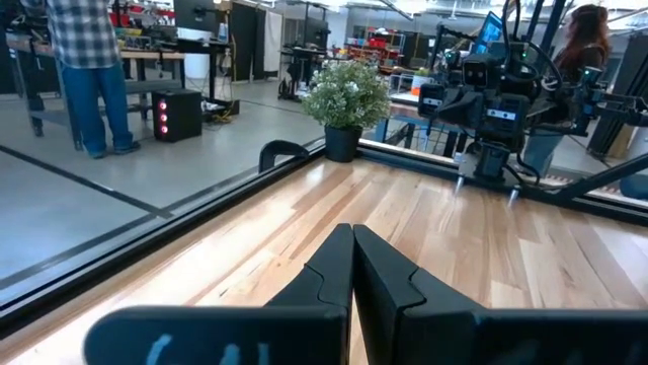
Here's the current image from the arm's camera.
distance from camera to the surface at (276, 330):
3.5 centimeters
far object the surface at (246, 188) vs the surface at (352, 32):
the surface at (352, 32)
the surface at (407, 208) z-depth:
56.5 centimeters
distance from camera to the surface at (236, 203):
50.1 centimeters
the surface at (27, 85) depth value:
296.2 centimeters
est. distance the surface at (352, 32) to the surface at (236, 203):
484.3 centimeters
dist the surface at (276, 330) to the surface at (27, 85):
409.7 centimeters
